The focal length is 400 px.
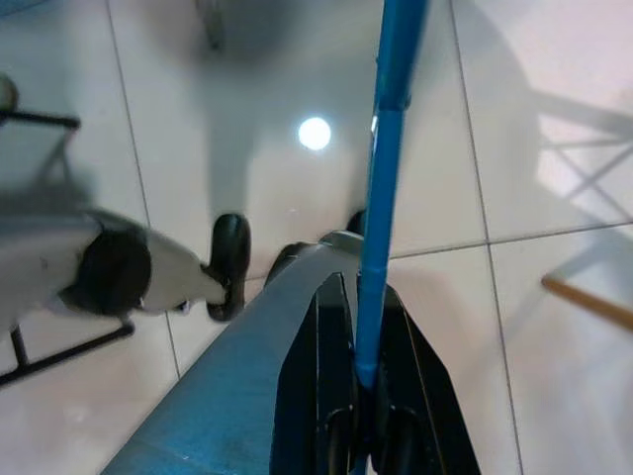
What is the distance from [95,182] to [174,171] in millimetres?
159

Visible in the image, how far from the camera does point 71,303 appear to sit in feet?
1.120

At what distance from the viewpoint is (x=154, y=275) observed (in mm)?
401

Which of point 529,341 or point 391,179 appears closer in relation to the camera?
point 391,179

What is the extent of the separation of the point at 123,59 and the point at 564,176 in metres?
0.733

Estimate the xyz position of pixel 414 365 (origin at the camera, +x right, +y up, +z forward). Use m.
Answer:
(0.018, -0.025, 0.073)

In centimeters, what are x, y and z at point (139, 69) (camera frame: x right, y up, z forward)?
(-29.7, 26.9, 66.1)

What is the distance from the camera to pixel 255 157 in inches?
25.31

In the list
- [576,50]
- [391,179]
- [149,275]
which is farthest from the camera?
[576,50]

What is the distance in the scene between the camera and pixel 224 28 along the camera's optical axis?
62.7cm

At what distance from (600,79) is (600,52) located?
0.037m

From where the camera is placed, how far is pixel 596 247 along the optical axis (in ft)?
1.987

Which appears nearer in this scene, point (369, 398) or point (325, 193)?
point (369, 398)

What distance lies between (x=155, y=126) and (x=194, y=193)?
0.129 meters

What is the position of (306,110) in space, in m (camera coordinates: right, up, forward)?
(-0.019, 0.188, 0.621)

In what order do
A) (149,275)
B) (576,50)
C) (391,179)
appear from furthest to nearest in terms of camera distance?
(576,50), (149,275), (391,179)

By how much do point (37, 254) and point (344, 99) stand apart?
0.449 metres

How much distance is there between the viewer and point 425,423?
66 millimetres

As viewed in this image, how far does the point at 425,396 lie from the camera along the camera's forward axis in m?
0.069

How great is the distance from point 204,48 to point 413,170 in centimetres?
39.0

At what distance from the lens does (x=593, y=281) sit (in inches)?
24.07

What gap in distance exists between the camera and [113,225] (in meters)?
0.370

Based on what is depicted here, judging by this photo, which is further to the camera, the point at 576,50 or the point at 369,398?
the point at 576,50
